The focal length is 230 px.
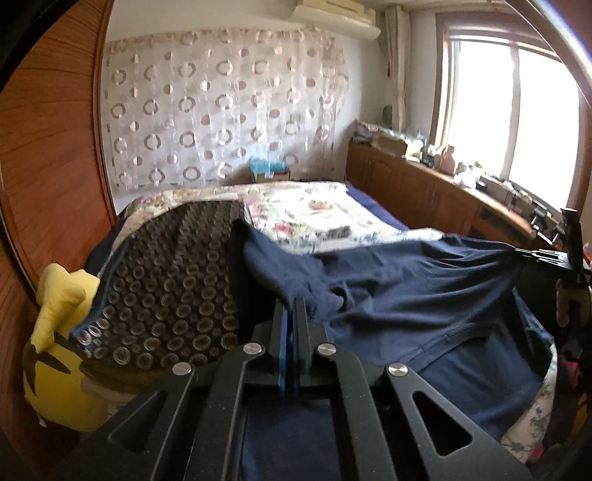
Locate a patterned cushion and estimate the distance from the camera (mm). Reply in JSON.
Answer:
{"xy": [166, 281], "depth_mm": 216}

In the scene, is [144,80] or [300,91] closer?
[144,80]

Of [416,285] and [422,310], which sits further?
[416,285]

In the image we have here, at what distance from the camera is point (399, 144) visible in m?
1.546

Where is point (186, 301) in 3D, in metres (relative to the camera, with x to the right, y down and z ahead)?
(-0.099, 0.050, 0.199)

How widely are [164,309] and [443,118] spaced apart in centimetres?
224.8

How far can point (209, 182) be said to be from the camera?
1866 mm

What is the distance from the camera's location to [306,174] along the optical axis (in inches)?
83.12

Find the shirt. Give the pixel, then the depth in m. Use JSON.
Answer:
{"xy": [407, 281], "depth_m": 0.302}

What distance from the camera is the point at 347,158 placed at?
2.175 metres

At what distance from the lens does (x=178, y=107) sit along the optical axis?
141.3 centimetres

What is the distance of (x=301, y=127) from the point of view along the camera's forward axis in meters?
1.855

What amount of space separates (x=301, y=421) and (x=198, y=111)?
1992 mm

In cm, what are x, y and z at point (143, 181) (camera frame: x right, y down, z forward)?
(-126.6, -58.8, 162.0)

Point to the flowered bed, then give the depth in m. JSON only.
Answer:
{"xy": [314, 211], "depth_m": 1.145}

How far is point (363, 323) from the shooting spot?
233 millimetres

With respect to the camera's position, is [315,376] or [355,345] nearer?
[315,376]

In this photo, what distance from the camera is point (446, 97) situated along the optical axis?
1.296 m

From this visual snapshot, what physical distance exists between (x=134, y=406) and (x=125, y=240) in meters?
0.303

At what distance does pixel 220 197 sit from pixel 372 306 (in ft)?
3.699
